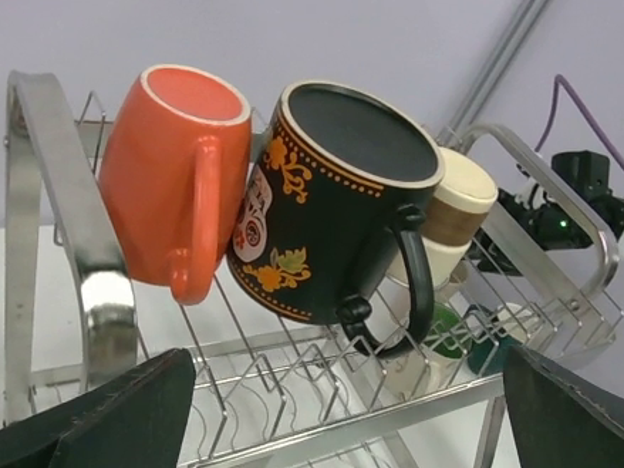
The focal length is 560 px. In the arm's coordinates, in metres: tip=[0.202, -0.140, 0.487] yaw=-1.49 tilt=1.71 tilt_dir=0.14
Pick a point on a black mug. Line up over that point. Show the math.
Black mug: at (346, 175)
Spot straight below the gripper: below the picture
Offset right in the picture ≈ 0.010 m
Offset up in the picture ≈ 0.144 m
Picture right, in the arm's axes = (cos(yaw), sin(yaw)) = (cos(-1.49), sin(-1.49)) = (0.081, -0.997)
Picture up, in the arm's axes = (-sin(yaw), cos(yaw)) = (0.997, 0.081)
Move = offset right × picture right + offset up × picture up = 0.010 × (0.081, -0.997) + 0.144 × (0.997, 0.081) = (0.144, 0.002) m
New position = tip + move = (0.202, -0.140) + (0.144, 0.002) = (0.346, -0.138) m
Length of the move = √(0.144² + 0.002²) = 0.144 m
Lined up before the move (within 0.02 m)? 0.144 ≥ 0.02, so no
